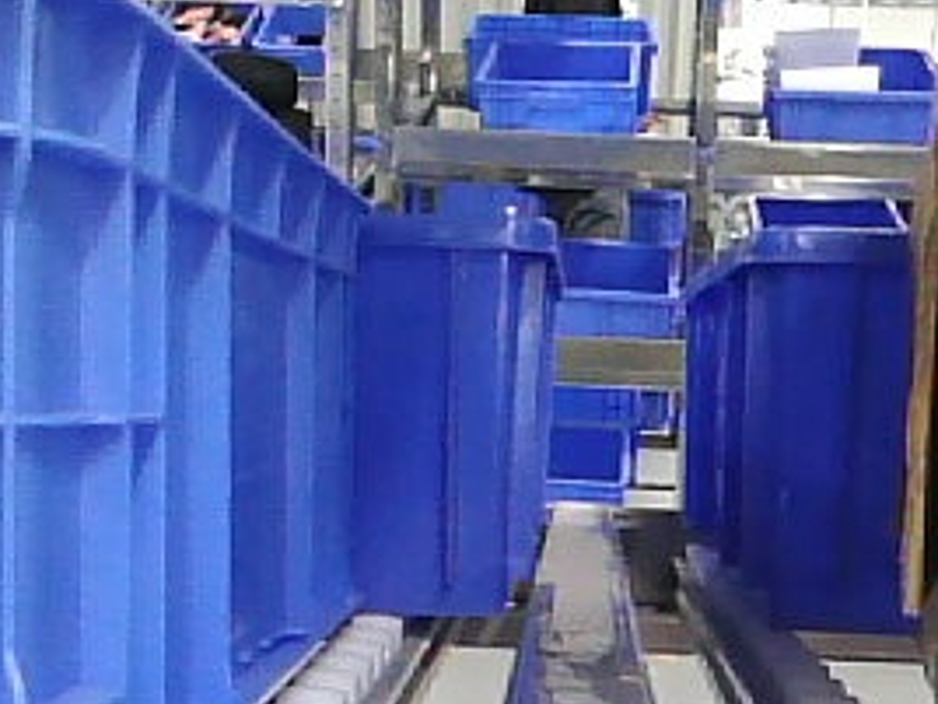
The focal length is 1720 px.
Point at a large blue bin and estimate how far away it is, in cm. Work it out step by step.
Location: (799, 320)
Edge pixels: (796, 624), (801, 228)
Apparent size = √((801 - 796)² + (624 - 228)²) = 396 px
Actual size ≈ 17.0 cm
Distance from the camera = focal length × actual size / apparent size = 1720 × 17.0 / 396 = 73.8 cm
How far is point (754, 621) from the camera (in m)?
0.80
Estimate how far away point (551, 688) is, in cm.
45.3
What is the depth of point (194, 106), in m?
0.39
